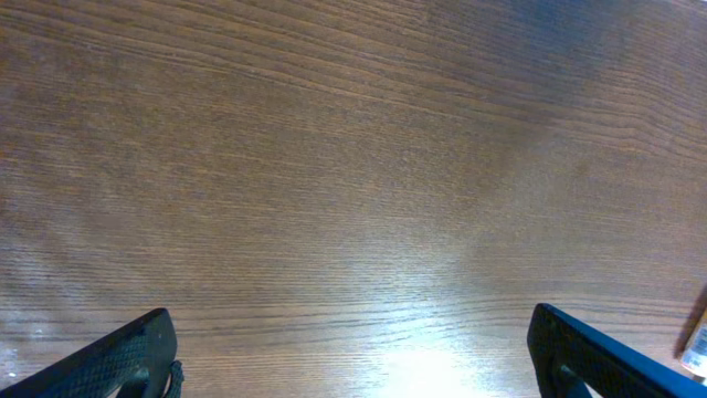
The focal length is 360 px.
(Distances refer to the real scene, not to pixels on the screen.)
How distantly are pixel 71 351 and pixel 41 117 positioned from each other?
133 mm

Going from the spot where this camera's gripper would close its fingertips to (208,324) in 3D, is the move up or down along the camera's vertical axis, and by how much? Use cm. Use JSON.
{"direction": "down", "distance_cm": 4.5}

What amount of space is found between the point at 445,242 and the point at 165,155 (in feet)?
0.62

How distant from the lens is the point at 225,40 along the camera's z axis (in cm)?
19.1

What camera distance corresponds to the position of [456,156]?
244mm

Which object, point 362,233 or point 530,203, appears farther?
point 530,203

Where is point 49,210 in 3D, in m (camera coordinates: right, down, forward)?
(-0.162, 0.005, 0.188)

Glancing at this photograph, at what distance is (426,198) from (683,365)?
35.8 cm

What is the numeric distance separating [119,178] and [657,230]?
41.7cm

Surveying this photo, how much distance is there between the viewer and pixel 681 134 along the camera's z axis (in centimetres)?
29.5

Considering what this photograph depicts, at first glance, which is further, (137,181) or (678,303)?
(678,303)

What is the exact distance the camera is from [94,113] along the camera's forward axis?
7.20 inches

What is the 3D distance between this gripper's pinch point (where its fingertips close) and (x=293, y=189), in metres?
0.14

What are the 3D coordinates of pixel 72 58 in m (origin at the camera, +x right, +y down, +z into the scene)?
(-0.140, -0.070, 0.175)

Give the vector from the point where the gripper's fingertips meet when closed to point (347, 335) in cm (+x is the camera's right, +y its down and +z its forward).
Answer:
(-0.5, 6.2, 16.0)

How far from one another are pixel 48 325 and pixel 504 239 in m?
0.30

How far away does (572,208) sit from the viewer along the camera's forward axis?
283 millimetres

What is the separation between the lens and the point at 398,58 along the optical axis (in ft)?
0.71

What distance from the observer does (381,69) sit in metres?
0.22

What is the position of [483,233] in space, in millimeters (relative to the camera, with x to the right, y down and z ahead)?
(94, 24, 265)

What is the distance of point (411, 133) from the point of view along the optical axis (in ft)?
0.76

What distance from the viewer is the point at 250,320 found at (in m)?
0.23

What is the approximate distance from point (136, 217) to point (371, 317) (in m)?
0.16

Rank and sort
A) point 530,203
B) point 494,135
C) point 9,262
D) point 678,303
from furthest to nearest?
point 678,303 > point 530,203 > point 494,135 > point 9,262

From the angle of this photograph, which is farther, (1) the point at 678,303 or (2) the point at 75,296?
(1) the point at 678,303

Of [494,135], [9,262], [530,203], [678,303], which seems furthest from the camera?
[678,303]

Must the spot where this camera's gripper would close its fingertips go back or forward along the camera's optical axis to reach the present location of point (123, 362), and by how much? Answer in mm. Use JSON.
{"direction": "back", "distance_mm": 21}
